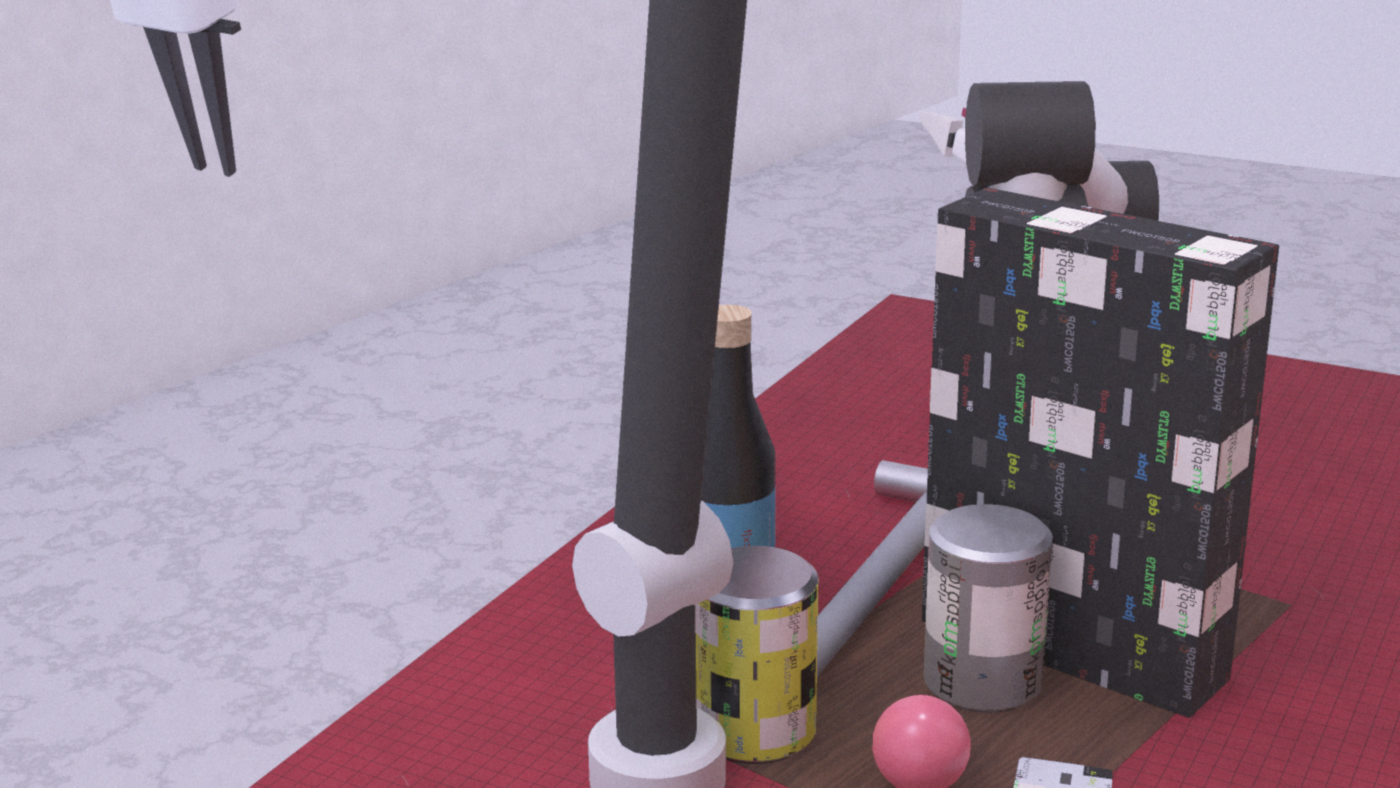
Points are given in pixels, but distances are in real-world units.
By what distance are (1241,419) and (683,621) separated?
348 mm

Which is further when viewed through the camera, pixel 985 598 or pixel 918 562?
pixel 918 562

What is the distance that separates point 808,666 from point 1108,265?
29.0 cm

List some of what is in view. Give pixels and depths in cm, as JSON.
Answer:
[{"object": "box", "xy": [1106, 423], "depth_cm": 111.0}, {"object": "can", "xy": [987, 607], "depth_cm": 111.4}]

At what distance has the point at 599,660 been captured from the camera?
1210mm

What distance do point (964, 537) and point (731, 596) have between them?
15.8cm

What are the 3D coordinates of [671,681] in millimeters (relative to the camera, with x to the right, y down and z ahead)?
(-16, 159, 1029)

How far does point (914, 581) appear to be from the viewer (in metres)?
1.303

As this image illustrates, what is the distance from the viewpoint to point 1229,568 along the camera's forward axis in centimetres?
112.9

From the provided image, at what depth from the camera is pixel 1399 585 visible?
1.292m

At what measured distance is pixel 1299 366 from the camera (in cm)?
167.0

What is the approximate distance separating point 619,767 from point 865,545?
371 mm

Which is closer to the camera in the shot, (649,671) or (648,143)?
(648,143)

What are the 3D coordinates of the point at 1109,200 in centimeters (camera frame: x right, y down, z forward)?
(35.7, -16.9, 162.7)

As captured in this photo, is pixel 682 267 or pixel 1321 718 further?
pixel 1321 718

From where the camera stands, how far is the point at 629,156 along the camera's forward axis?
5.015 metres

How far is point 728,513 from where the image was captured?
1159mm

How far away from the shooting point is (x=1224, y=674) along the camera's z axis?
1.167 metres
